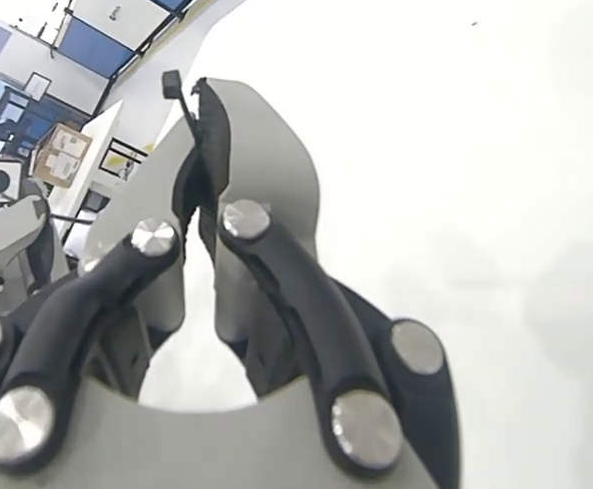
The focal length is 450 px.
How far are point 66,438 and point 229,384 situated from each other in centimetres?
29.3

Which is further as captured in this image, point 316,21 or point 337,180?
point 316,21

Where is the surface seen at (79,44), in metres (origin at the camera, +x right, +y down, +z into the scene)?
(-2.262, -2.030, 4.021)

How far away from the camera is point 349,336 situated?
7.5 cm

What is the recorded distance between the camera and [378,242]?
0.898 feet

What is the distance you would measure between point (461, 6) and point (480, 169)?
11.6 cm

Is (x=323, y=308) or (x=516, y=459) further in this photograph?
(x=516, y=459)

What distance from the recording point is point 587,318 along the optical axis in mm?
184

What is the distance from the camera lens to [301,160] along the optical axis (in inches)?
4.17

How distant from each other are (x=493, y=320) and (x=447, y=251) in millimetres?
37

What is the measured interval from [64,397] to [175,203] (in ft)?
0.15

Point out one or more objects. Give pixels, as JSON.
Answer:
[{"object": "zip tie", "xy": [174, 82]}]

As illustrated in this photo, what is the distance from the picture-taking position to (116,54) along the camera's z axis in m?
4.16

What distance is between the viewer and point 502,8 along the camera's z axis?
0.792ft

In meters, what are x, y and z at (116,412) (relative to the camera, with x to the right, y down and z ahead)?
(-0.025, 0.022, 0.067)

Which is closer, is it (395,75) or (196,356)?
(395,75)

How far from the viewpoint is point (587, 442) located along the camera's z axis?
177 millimetres

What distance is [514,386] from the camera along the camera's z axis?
19.8 centimetres
